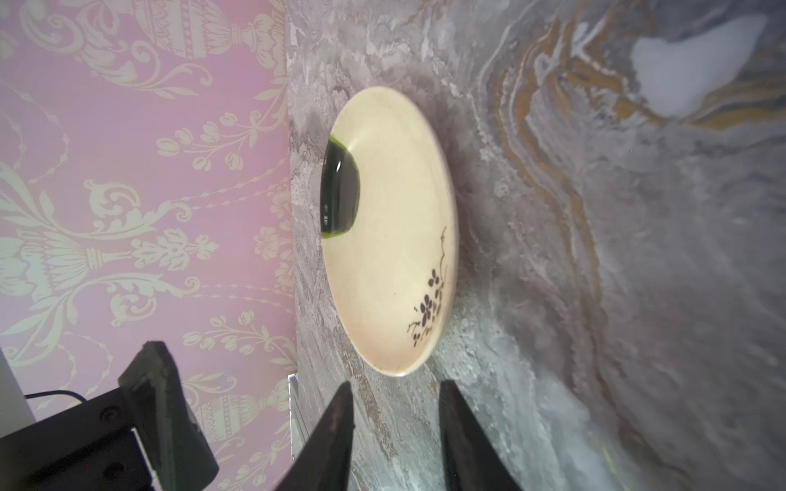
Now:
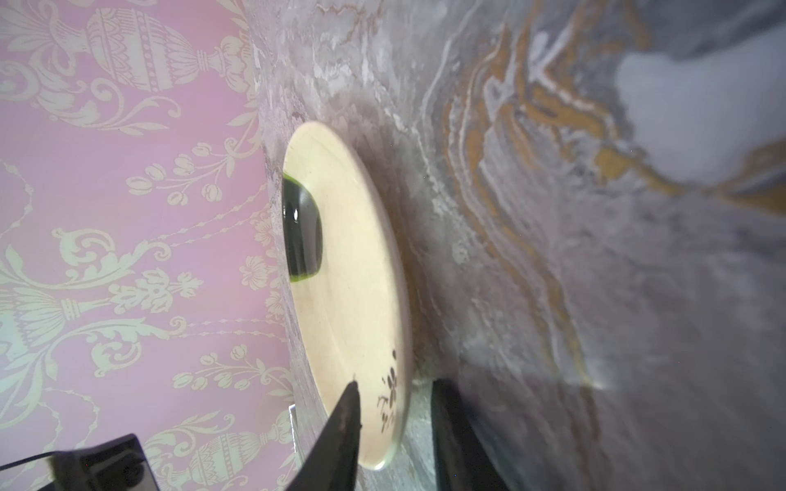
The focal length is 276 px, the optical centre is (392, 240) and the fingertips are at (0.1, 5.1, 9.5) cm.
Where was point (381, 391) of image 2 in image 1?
[412, 318]
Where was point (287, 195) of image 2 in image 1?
[330, 157]
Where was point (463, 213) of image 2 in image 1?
[507, 157]
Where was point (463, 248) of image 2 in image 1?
[505, 184]
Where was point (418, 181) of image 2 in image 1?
[468, 136]
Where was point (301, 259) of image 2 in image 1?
[335, 217]
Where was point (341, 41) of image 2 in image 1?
[401, 23]
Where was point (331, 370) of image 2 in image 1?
[357, 313]
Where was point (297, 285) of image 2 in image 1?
[328, 241]
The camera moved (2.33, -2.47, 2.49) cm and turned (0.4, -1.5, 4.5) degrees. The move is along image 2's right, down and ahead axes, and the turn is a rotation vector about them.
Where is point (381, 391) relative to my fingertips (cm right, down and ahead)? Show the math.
Match in image 1: (412, 318)
Lens distortion: small
Without the rotation = (412, 318) rotated by (-0.4, 1.5, -4.5) degrees = (425, 318)
Parallax in y = 318 - 391 = -73 px
Pixels from centre = 318 - 240 = 78 px
Depth = (focal length * move down - pixels from centre * move ahead) / parallax = (276 * (-2.47) - 78 * 2.49) / (-73) = (-681.72 - 194.22) / (-73) = -875.94 / (-73) = 12.0 cm
Right of the camera: about -0.5 cm
Down from the camera: about 6.1 cm
Offset = (right, down, depth) - fingertips = (-0.5, 6.1, 12.0) - (0.1, 5.1, 9.5) = (-0.6, 1.0, 2.5) cm
Between the fingers? no
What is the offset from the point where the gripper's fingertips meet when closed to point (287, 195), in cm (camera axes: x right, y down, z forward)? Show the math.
Match in image 1: (330, 157)
Lens distortion: small
Without the rotation = (330, 157) rotated by (-0.4, 1.5, -4.5) degrees = (331, 164)
Parallax in x = 331 - 287 = 44 px
Pixels from centre = 331 - 392 = -61 px
Depth = (focal length * move right - pixels from centre * move ahead) / parallax = (276 * 2.33 - (-61) * 2.49) / 44 = (643.08 - (-151.89)) / 44 = 794.97 / 44 = 18.1 cm
Right of the camera: about -6.9 cm
Down from the camera: about -2.8 cm
Offset = (right, down, depth) - fingertips = (-6.9, -2.8, 18.1) - (0.1, 5.1, 9.5) = (-7.0, -7.9, 8.6) cm
Between the fingers? no
